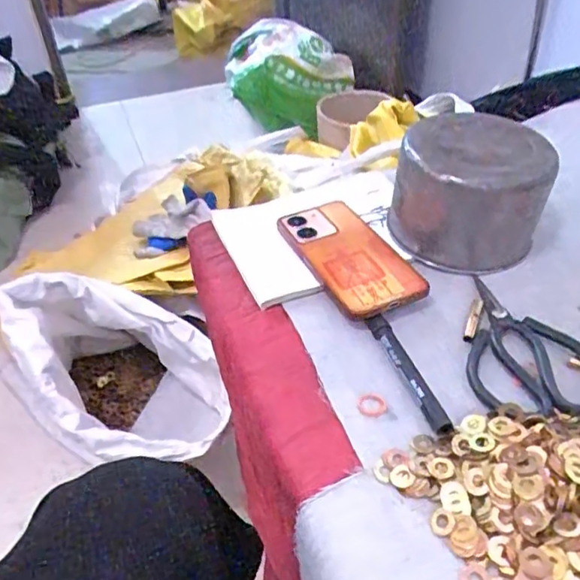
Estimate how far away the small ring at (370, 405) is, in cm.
42.3
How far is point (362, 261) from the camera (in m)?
0.516
